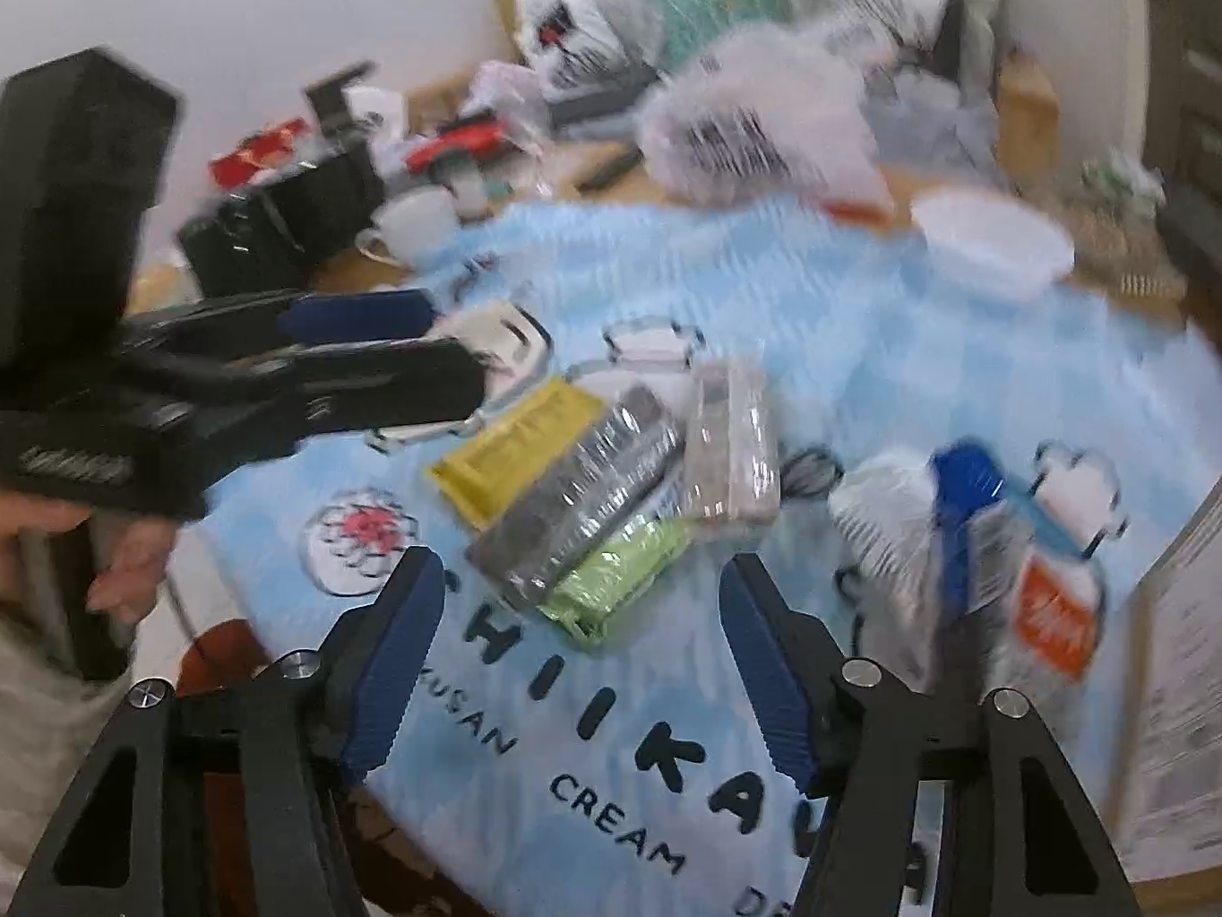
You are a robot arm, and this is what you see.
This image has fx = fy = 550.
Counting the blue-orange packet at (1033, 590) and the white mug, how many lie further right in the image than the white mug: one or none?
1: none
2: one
2
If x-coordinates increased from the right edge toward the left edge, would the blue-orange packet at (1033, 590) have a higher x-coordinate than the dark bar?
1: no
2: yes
1
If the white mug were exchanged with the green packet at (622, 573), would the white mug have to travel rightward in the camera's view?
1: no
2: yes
2
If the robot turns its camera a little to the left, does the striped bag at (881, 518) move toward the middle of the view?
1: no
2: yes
1
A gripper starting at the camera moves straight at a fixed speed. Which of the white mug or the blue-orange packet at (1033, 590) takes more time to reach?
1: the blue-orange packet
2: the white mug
2
